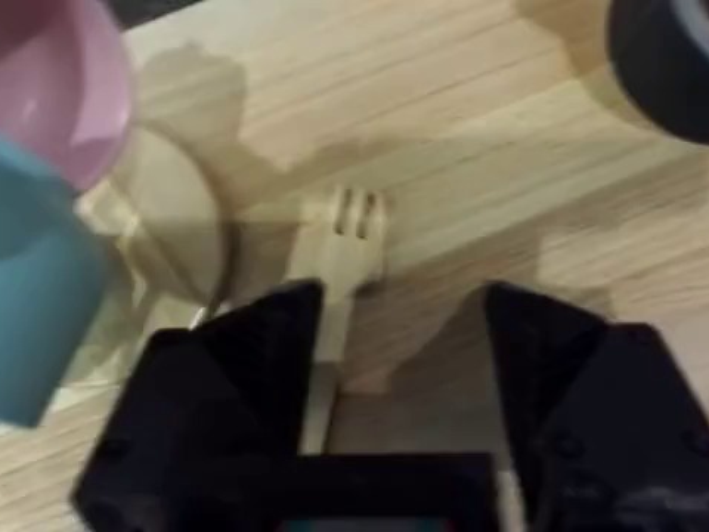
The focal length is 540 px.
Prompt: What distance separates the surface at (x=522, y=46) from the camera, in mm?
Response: It's about 209 mm away.

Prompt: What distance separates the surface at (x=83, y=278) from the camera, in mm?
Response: It's about 94 mm away.

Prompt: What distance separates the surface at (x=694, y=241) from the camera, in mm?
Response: It's about 199 mm away.

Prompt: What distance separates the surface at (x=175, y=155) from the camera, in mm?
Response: It's about 210 mm away.

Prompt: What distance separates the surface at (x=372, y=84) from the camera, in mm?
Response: It's about 212 mm away.

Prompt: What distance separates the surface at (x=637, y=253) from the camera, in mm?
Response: It's about 201 mm away.

